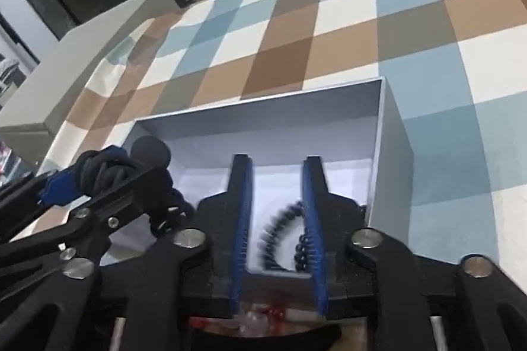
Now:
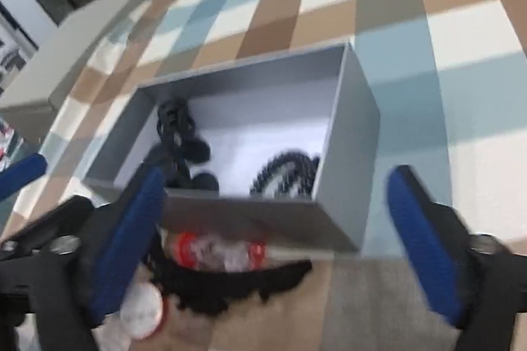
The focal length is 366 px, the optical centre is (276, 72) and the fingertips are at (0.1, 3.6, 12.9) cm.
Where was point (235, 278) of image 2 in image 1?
[254, 344]
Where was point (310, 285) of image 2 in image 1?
out of view
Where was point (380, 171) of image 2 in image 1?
[417, 221]
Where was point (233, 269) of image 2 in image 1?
[251, 334]
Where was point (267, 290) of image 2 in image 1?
out of view
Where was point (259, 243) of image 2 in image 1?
[278, 307]
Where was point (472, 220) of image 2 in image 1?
[521, 276]
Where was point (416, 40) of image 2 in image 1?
[448, 69]
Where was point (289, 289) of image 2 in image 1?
out of view
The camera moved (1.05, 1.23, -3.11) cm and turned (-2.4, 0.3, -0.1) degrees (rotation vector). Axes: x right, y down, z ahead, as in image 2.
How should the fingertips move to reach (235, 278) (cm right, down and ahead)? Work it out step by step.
Match in image 1: (254, 344)
Lens distortion: too large to triangulate
Estimated depth ≈ 17.5 cm
Right of the camera ≈ -2.2 cm
Down from the camera ≈ 11.2 cm
Offset = (right, down, depth) - fingertips = (-2.2, 11.2, 17.5) - (0.1, 3.6, 12.9) = (-2.3, 7.6, 4.6) cm
Between the fingers? no
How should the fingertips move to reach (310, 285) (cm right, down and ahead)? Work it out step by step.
Match in image 1: out of view, so can't triangulate
Estimated depth ≈ 16.7 cm
Right of the camera ≈ 1.8 cm
Down from the camera ≈ 11.1 cm
Offset = (right, down, depth) - fingertips = (1.8, 11.1, 16.7) - (0.1, 3.6, 12.9) = (1.7, 7.5, 3.8) cm
Between the fingers? no
